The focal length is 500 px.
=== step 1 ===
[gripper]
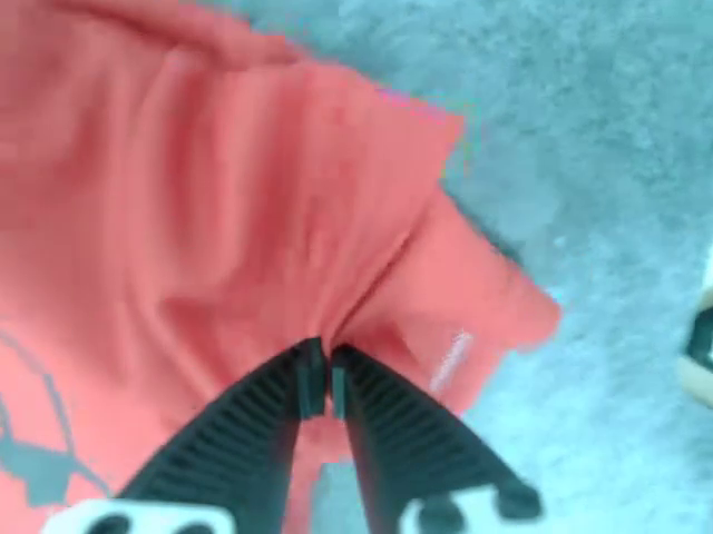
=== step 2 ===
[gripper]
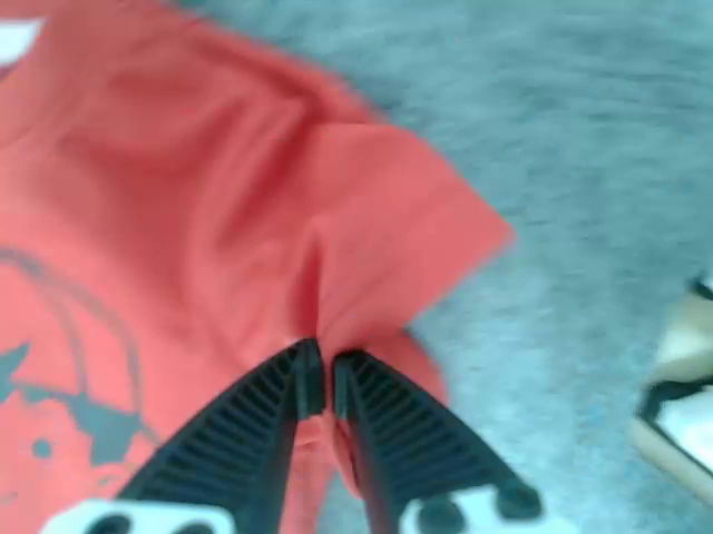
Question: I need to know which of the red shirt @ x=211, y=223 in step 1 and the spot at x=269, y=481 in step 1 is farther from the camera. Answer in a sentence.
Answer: The farther one is the red shirt @ x=211, y=223 in step 1.

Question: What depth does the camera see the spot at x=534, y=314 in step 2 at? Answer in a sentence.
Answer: I'd say 18.1 centimetres.

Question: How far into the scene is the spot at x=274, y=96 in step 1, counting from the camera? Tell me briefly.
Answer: About 12.8 centimetres from the camera.

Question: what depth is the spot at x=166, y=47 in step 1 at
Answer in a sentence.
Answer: Its depth is about 13.0 centimetres.

